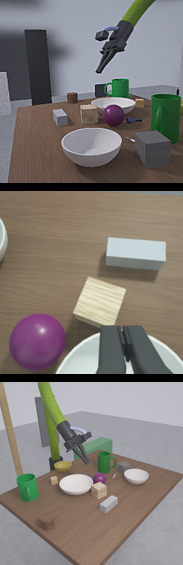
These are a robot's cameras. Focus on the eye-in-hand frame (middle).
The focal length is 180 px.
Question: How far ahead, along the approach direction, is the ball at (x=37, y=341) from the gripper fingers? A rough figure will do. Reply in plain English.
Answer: The approach-axis offset between the TCP and the ball at (x=37, y=341) is 8cm.

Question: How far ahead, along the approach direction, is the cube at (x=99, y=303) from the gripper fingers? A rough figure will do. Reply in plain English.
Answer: The approach-axis offset between the TCP and the cube at (x=99, y=303) is 11cm.

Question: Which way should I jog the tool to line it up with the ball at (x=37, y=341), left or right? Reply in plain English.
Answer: The lateral correction needed for the ball at (x=37, y=341) is to the left.

